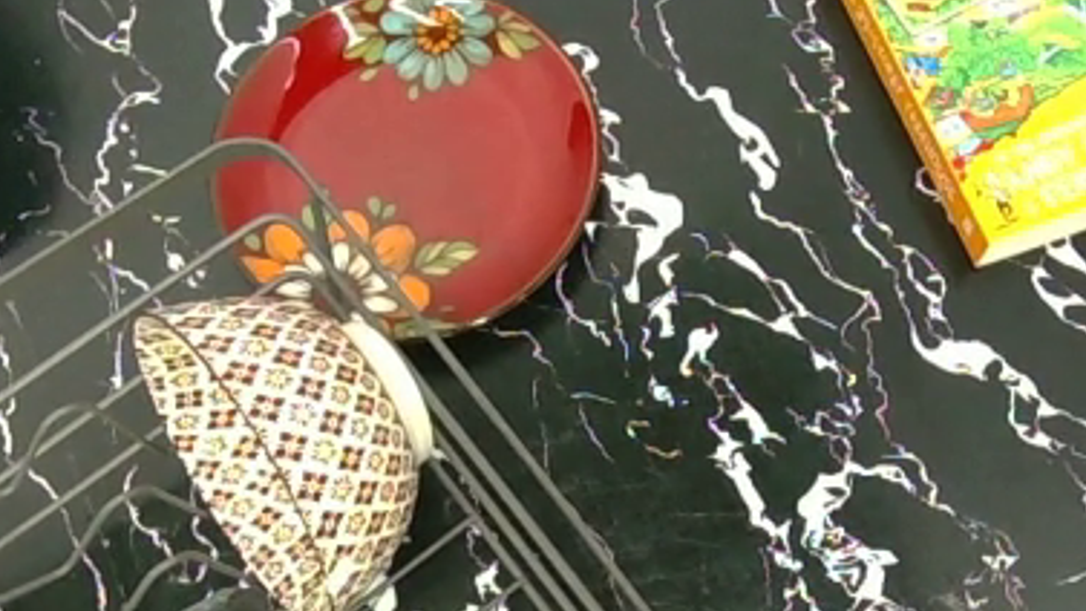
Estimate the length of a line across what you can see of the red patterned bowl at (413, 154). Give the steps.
Actual size ≈ 15.6 cm
Edges: (233, 94), (585, 215)
Size in the image = sqrt((585 - 233)^2 + (215 - 94)^2) = 372 px
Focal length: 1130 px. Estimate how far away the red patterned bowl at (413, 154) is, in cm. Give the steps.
Distance from the camera = focal length * actual size / size in the image = 1130 * 15.6 / 372 = 47.4 cm
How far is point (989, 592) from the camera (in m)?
0.420
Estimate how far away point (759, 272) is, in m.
0.455
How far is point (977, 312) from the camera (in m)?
0.447
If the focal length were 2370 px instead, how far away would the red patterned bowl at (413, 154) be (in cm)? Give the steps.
Distance from the camera = focal length * actual size / size in the image = 2370 * 15.6 / 372 = 99.4 cm
